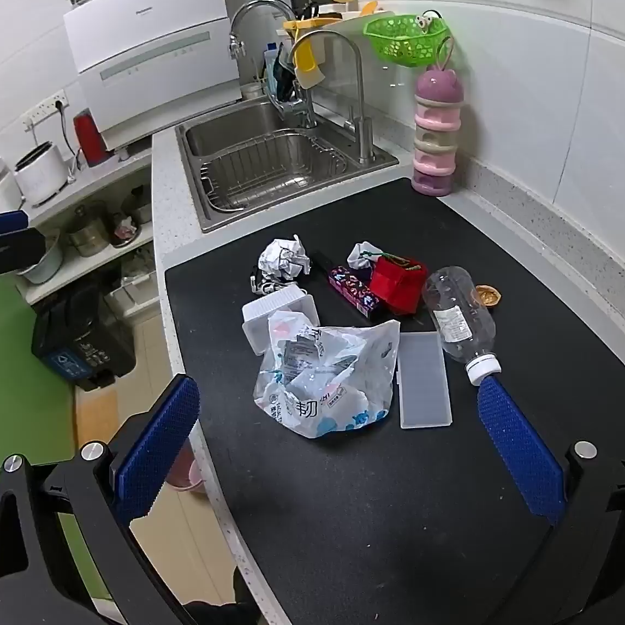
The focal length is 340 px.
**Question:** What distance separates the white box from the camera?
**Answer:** approx. 0.348 metres

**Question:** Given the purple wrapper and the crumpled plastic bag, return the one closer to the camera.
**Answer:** the crumpled plastic bag

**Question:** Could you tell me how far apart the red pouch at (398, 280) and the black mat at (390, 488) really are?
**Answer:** approx. 0.209 metres

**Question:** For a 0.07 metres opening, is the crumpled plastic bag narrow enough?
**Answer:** nope

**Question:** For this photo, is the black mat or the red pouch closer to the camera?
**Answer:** the black mat

